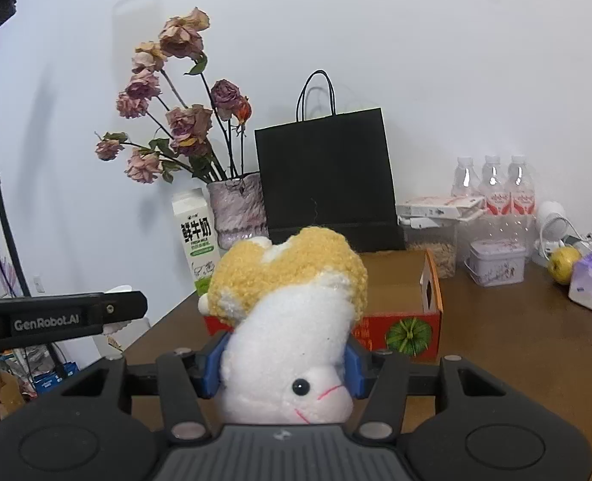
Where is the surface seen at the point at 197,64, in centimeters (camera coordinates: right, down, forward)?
(-15.3, -28.4, 43.6)

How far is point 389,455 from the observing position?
0.046 metres

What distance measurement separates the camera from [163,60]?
50.3 cm

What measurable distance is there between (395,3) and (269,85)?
1.131 feet

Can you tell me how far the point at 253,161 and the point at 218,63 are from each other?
26.7 cm

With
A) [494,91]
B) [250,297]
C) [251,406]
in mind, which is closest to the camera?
[251,406]

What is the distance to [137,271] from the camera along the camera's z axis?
0.937m

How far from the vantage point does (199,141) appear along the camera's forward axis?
21.16 inches

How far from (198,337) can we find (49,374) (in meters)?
1.361

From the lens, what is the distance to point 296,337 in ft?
0.361

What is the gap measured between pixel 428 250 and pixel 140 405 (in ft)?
1.682

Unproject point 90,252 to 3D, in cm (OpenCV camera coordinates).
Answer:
(-74.9, 3.2, 98.9)

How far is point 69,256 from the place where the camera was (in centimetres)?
104.4

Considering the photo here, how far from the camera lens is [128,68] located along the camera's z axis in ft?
2.419

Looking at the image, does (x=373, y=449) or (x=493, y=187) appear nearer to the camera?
(x=373, y=449)

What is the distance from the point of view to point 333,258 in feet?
0.468

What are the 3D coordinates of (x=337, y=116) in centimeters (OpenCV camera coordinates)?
(7.5, -22.3, 53.6)

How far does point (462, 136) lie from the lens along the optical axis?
1.873 ft

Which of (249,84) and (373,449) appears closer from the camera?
(373,449)

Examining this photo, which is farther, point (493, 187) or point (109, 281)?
point (109, 281)

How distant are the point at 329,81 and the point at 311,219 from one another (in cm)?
29.8

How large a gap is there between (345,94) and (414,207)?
0.922 feet

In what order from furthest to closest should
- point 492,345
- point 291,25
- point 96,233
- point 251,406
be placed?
1. point 96,233
2. point 291,25
3. point 492,345
4. point 251,406
